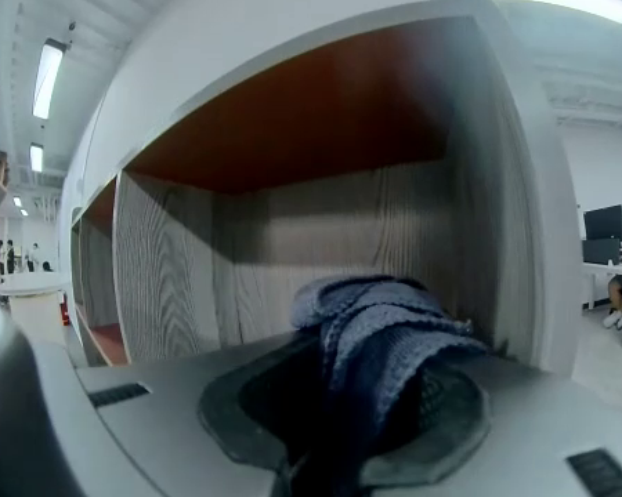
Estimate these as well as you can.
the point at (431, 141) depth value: 11.8cm
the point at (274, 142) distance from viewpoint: 13.1cm
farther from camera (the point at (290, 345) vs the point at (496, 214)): the point at (290, 345)
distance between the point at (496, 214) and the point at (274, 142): 13.3cm
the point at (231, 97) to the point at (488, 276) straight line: 14.6cm
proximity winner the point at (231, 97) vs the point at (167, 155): the point at (231, 97)
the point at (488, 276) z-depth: 7.3cm
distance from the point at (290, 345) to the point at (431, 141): 15.0cm
